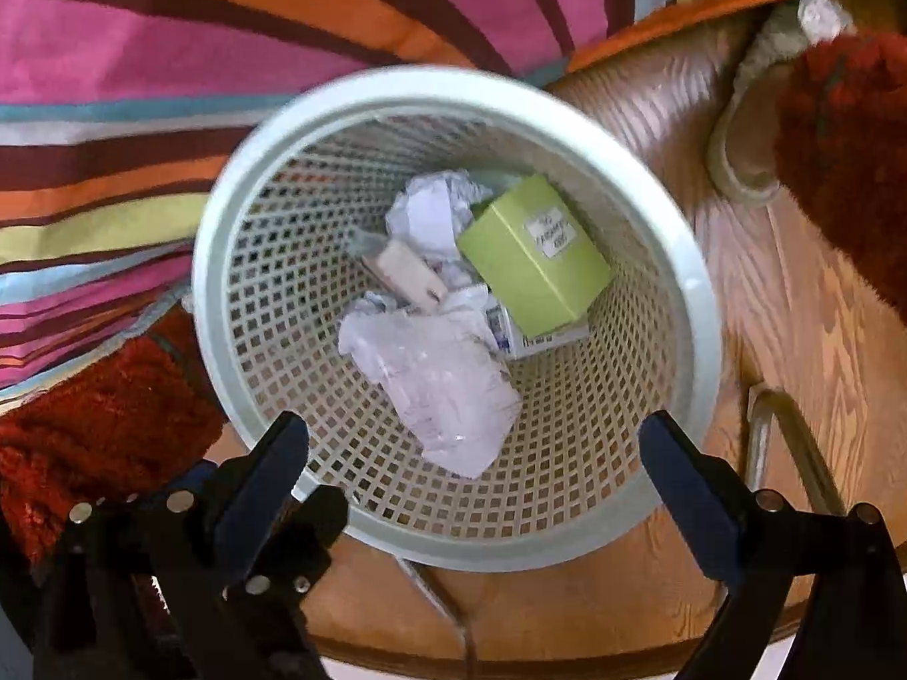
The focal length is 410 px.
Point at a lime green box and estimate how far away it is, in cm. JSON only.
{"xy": [527, 243], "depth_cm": 22.8}
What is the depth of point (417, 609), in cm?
63.2
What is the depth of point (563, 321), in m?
0.238
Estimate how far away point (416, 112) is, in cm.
13.0
